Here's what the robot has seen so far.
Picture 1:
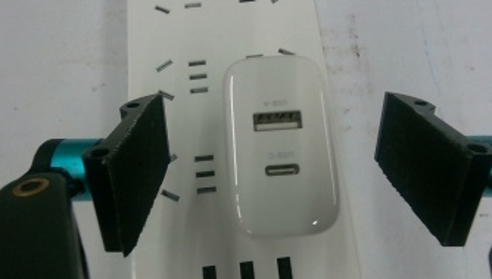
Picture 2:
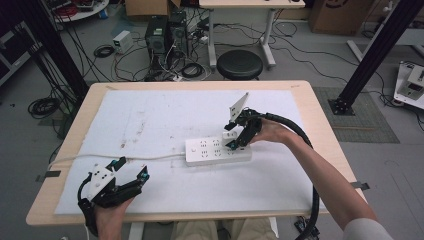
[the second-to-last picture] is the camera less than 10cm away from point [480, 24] No.
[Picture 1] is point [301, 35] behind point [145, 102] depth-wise Yes.
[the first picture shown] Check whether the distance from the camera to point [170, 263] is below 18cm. Yes.
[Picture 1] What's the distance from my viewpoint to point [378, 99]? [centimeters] 16.6cm.
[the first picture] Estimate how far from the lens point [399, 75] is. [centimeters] 16.9cm.
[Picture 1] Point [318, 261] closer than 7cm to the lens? No.
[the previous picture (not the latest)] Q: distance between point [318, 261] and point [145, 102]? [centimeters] 8.4cm.
